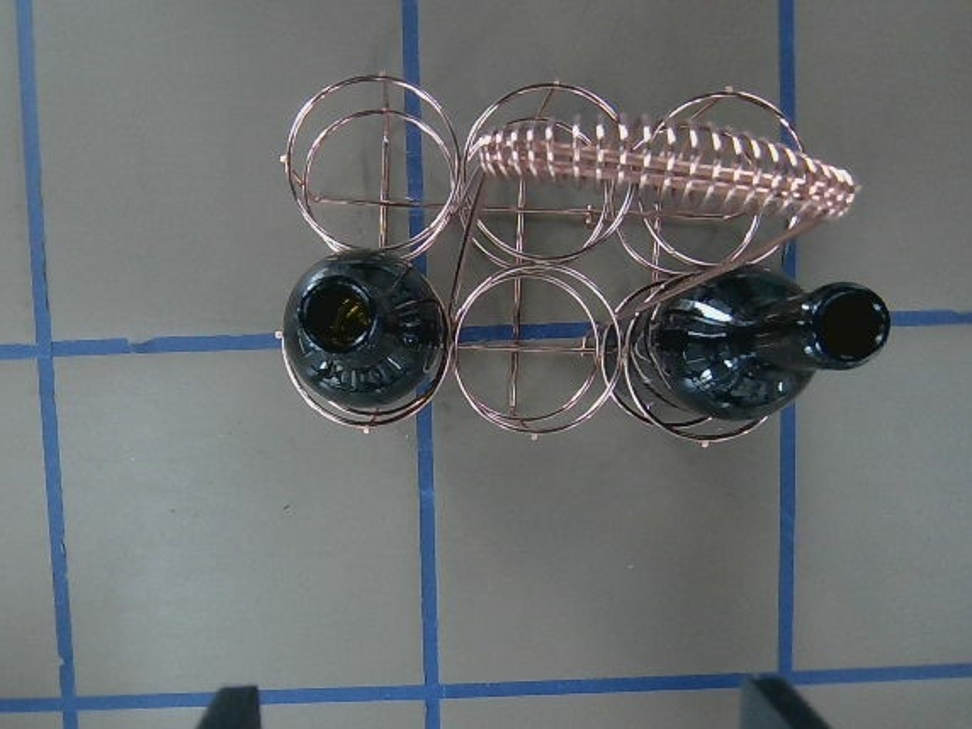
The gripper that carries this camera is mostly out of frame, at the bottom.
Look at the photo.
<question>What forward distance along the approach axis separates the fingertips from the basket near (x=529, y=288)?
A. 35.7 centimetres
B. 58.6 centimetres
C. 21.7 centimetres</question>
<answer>A</answer>
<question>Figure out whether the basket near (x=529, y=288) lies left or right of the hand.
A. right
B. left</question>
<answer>A</answer>
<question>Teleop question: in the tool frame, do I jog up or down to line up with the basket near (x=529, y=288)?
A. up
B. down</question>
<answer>A</answer>
